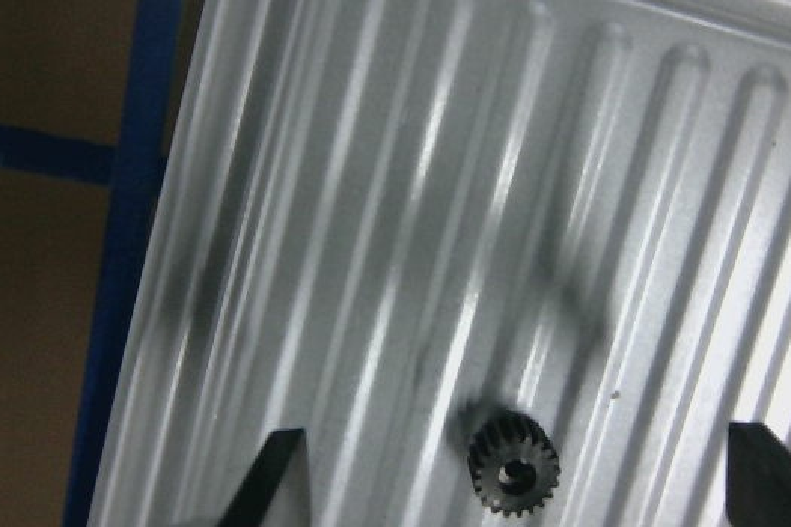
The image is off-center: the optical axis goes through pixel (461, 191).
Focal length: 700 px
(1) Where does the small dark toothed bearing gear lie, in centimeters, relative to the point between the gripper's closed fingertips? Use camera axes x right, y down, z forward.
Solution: (0.1, 0.9, 1.2)
